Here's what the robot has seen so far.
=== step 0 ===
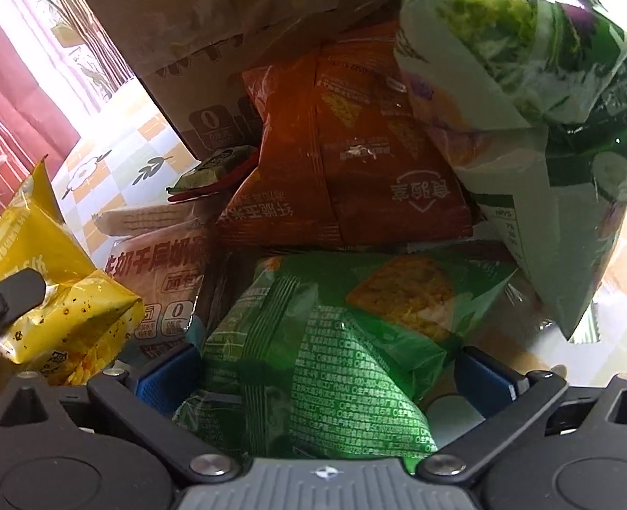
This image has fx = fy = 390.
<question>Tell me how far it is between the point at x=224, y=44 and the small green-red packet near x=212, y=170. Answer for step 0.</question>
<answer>approx. 0.087 meters</answer>
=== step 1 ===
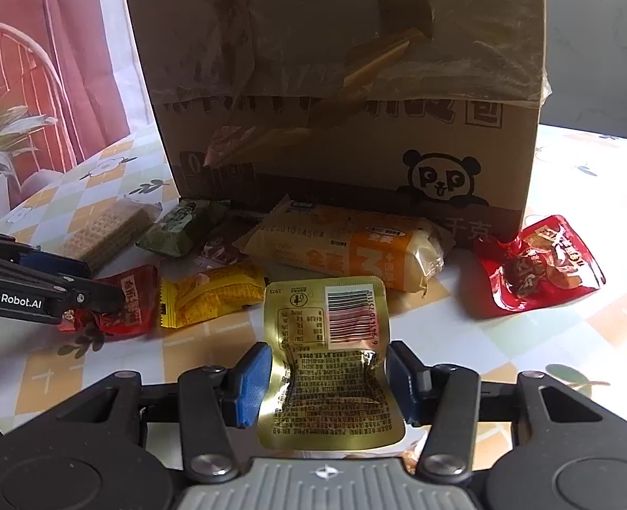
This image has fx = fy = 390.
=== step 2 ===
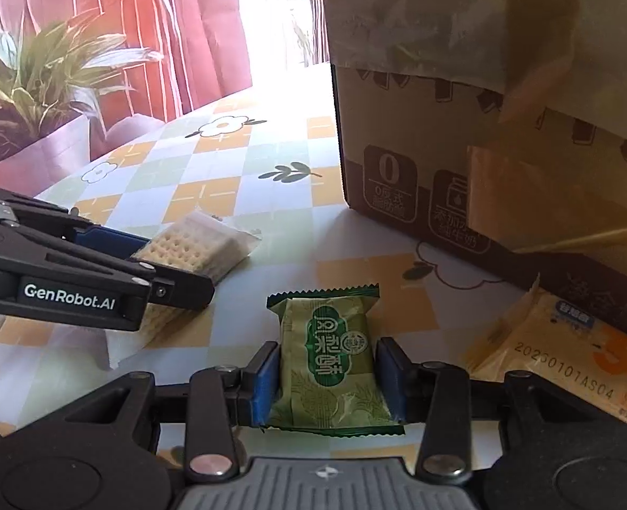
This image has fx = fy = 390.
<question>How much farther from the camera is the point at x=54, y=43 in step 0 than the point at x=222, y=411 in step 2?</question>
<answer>0.425 meters</answer>
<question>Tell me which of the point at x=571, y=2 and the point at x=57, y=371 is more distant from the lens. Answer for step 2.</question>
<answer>the point at x=57, y=371</answer>
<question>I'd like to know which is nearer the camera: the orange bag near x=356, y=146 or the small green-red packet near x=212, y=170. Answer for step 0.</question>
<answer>the orange bag</answer>
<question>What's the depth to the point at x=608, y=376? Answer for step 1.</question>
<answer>approx. 0.151 meters</answer>
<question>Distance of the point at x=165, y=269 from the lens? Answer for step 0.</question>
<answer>approx. 0.211 meters</answer>
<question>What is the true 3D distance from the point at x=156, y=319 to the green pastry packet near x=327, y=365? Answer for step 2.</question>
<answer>approx. 0.108 meters</answer>
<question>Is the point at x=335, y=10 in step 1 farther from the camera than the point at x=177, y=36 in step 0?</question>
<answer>nope</answer>
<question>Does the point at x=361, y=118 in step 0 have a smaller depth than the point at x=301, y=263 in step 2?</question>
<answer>yep</answer>
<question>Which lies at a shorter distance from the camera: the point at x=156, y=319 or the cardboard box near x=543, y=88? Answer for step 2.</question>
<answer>the cardboard box near x=543, y=88</answer>
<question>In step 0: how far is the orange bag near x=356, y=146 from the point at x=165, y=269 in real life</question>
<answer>approx. 0.122 meters</answer>
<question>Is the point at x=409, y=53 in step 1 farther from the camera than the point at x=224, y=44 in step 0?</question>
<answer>nope</answer>
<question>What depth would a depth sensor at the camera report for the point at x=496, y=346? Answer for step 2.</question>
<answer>approx. 0.143 meters</answer>
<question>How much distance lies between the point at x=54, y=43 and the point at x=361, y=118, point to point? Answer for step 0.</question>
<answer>approx. 0.644 meters</answer>
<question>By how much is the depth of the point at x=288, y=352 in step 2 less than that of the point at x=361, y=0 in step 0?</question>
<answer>0.058 meters</answer>
